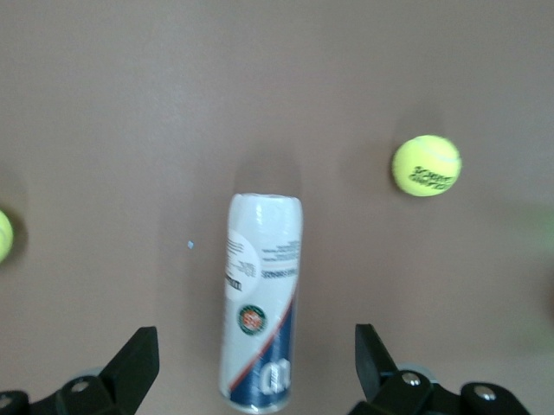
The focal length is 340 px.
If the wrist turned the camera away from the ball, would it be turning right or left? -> left
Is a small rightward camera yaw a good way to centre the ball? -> yes
